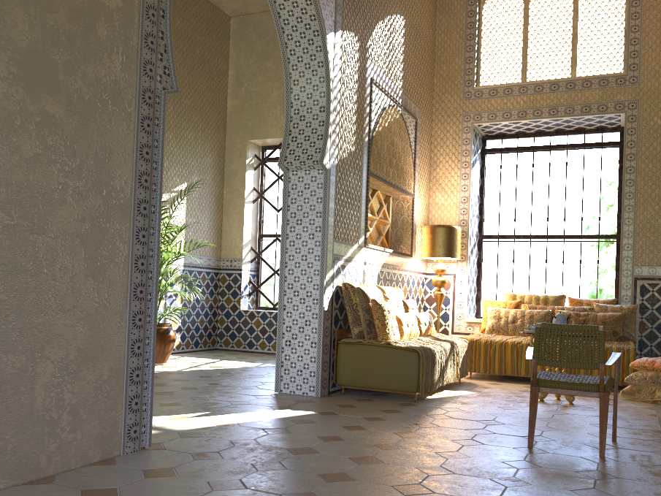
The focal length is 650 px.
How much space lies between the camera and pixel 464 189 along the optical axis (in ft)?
43.2

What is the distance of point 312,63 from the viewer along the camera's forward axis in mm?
8976

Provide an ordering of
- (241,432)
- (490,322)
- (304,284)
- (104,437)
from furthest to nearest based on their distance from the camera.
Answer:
(490,322) → (304,284) → (241,432) → (104,437)

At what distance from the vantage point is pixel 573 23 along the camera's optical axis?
1281 centimetres

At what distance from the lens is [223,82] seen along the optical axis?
615 inches

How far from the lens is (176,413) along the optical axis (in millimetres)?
7163

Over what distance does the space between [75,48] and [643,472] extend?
5.63 metres

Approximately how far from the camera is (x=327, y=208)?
29.0 ft

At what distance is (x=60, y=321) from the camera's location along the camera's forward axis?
4.73 meters

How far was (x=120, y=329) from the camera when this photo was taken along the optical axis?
17.3 feet

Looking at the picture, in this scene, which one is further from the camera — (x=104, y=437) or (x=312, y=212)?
(x=312, y=212)

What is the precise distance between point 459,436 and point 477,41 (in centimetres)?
942

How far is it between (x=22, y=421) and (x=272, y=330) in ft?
34.1

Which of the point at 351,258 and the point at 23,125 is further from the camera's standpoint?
the point at 351,258

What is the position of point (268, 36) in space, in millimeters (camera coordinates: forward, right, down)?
(15420, -1442, -4921)

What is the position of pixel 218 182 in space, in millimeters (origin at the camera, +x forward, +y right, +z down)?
(15412, -2632, -1542)

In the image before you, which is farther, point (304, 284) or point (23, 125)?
point (304, 284)

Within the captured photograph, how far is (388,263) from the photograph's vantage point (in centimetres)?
1118

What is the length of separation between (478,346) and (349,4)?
6076mm

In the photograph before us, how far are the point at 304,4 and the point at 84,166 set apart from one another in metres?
4.74

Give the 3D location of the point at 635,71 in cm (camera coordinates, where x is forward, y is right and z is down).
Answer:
(1203, 560, -324)

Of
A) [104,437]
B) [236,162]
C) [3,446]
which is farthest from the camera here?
[236,162]

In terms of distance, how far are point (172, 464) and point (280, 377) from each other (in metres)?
3.92
